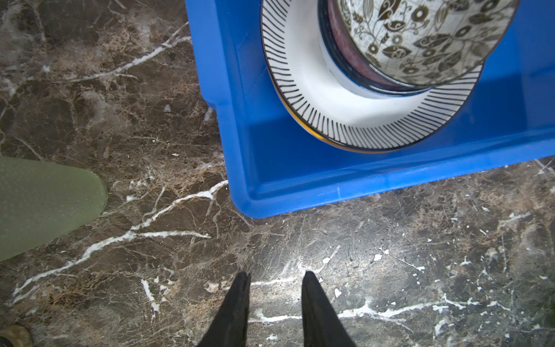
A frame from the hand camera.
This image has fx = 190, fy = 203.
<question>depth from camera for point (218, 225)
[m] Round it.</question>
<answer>Approximately 0.23 meters</answer>
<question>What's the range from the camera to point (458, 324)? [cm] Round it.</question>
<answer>Approximately 24 centimeters</answer>
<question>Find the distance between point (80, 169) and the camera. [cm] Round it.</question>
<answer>Approximately 21 centimeters</answer>
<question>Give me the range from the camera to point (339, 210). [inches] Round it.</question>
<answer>Approximately 9 inches</answer>
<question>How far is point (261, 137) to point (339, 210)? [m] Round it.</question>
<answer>Approximately 0.12 meters</answer>
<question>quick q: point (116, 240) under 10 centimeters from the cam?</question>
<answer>No</answer>
